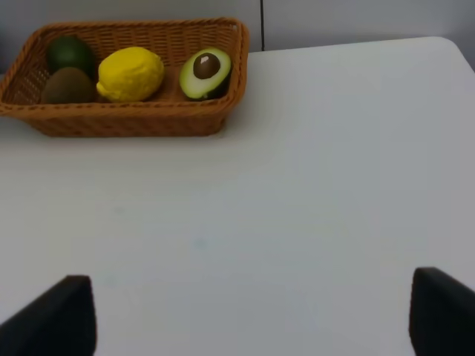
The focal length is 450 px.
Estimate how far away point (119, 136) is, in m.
0.542
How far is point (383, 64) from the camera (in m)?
0.606
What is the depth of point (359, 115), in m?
0.545
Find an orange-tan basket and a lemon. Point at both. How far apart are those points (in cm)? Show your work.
Orange-tan basket: at (167, 114), depth ≈ 47.5 cm
Lemon: at (130, 73), depth ≈ 53.2 cm
Offset across the image ≈ 7.6 cm
Depth offset = 53.2 - 47.5 = 5.7 cm
Straight-line distance = √(offset across the image² + depth offset²) = √(7.6² + 5.7²) = 9.5 cm
